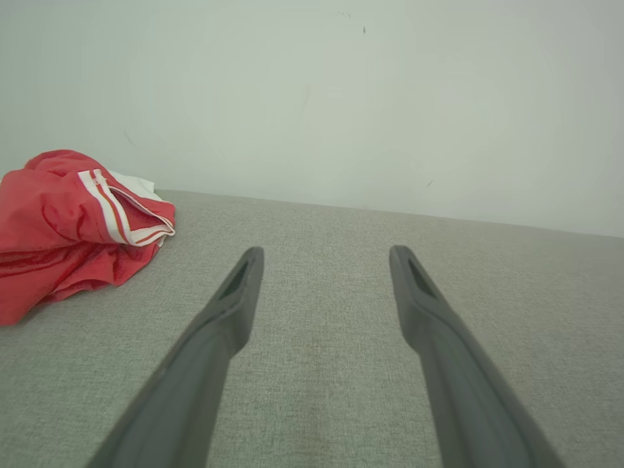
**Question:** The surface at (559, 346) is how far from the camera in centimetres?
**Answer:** Roughly 25 cm.

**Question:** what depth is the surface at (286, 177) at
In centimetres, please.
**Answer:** About 65 cm from the camera.

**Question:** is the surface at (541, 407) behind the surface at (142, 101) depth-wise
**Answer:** No.

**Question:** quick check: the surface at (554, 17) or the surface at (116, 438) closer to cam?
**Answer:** Looks like the surface at (116, 438).

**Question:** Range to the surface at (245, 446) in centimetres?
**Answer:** Roughly 17 cm.

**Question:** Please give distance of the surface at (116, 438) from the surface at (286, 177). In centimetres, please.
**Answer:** Just about 62 cm.

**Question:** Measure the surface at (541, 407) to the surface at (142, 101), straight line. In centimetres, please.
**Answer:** I'd say 71 cm.

